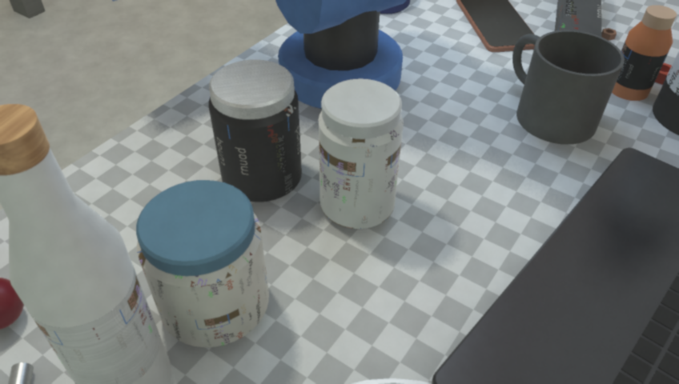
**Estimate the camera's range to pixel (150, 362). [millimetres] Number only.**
379

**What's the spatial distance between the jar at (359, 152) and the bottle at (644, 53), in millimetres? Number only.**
376

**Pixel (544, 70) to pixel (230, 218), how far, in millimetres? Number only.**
355

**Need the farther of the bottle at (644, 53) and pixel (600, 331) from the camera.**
bottle at (644, 53)

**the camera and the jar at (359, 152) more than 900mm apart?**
No.

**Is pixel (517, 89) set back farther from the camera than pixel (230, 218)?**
Yes.

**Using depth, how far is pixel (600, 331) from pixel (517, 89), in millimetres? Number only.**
332

